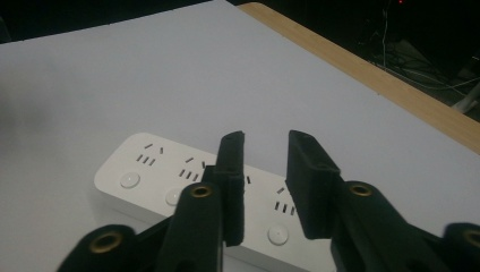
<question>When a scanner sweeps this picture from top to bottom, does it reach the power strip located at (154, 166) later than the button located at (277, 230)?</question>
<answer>No.</answer>
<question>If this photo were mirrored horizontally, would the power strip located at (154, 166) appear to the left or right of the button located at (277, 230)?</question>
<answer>Right.</answer>
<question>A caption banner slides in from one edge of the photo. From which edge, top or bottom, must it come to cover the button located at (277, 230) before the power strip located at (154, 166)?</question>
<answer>Bottom.</answer>
